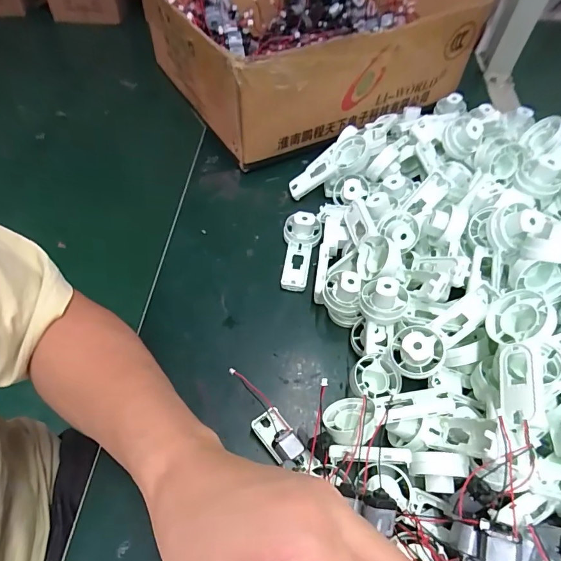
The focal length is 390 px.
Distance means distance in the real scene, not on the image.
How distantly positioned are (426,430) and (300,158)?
37.6 cm

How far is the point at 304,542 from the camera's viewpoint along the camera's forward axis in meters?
0.129

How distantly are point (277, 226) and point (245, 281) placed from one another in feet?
0.281

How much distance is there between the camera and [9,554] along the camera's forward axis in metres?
0.296

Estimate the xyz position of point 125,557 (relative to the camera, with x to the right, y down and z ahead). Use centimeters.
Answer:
(-10.7, 19.1, 23.7)

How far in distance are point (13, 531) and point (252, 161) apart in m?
0.459

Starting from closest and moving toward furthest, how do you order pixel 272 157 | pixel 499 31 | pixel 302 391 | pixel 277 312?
pixel 302 391 → pixel 277 312 → pixel 272 157 → pixel 499 31

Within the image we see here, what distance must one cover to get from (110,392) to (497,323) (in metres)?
0.267

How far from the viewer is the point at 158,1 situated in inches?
20.50

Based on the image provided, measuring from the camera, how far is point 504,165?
425 mm

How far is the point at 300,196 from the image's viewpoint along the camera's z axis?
1.551 ft

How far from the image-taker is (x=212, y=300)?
0.378 metres

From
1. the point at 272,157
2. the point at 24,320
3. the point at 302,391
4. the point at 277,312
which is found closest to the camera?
the point at 24,320

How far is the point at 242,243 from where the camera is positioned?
43.2cm

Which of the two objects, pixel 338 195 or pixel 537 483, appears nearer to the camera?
pixel 537 483

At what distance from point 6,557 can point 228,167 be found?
1.513ft

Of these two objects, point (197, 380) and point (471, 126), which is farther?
point (471, 126)

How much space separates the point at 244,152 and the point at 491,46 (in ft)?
1.598

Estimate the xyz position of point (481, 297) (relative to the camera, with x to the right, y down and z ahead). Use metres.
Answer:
(0.156, 0.017, 0.311)

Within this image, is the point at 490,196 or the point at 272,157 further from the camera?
the point at 272,157

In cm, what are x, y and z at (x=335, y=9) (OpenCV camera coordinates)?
(8.6, -42.3, 70.7)

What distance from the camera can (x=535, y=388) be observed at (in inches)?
9.37

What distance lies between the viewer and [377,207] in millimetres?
395
